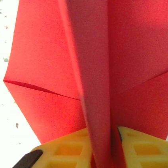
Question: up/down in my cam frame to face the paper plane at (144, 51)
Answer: Up

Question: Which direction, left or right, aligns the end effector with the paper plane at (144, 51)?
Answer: Right

